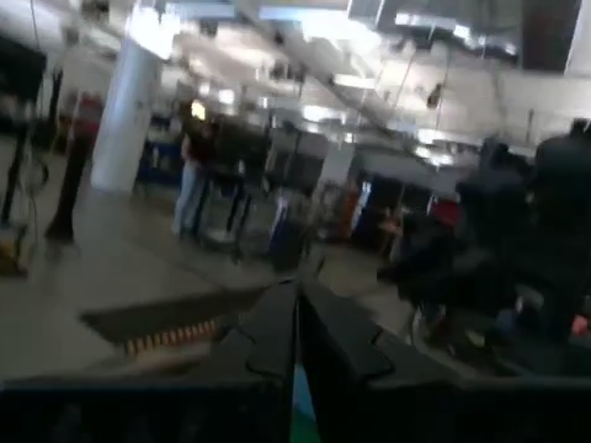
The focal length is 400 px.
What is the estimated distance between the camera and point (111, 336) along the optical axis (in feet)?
6.907

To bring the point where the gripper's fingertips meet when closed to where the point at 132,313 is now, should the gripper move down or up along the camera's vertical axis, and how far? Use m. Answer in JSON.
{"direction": "down", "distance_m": 0.566}

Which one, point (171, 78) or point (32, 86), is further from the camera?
point (171, 78)

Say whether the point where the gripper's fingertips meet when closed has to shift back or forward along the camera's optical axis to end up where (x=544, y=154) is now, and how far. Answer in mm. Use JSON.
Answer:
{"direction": "forward", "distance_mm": 283}

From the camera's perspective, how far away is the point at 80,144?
3.303m

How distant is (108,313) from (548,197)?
97.56 inches

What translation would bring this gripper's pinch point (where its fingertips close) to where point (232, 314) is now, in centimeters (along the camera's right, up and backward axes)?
(-47.6, -66.9, -281.0)

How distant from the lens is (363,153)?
5.753m

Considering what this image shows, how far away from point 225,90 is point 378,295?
140.15 inches

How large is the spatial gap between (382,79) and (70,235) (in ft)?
13.433

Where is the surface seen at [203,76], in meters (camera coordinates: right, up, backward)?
(-1.346, 2.107, -5.723)

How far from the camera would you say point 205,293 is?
3167mm

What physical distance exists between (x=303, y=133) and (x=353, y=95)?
85.5cm

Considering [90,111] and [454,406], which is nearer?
[454,406]

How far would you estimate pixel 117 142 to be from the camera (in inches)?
218.58

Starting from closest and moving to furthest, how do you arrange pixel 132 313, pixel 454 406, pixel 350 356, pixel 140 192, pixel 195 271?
pixel 454 406 → pixel 350 356 → pixel 132 313 → pixel 195 271 → pixel 140 192

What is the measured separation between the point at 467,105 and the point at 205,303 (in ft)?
13.329

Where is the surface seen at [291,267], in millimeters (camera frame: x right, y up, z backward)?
(-63, -543, -4701)

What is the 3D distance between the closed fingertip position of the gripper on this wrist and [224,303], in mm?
3089

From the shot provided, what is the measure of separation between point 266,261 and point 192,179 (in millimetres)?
1280

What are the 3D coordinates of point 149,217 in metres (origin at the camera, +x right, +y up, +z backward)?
(-1.921, 0.056, -5.088)

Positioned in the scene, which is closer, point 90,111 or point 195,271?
point 195,271

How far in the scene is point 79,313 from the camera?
2.243 meters

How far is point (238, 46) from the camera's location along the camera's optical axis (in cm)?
554.3

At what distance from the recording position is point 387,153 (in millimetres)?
5761

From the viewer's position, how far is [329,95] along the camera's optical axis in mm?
5666

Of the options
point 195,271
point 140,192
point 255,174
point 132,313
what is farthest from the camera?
point 140,192
